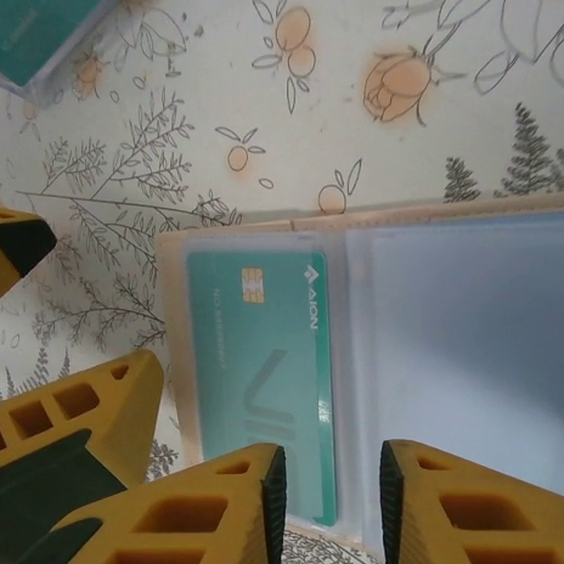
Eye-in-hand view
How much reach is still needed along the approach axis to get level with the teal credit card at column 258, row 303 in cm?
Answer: 6.6 centimetres
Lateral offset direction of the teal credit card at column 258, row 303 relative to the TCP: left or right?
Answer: left
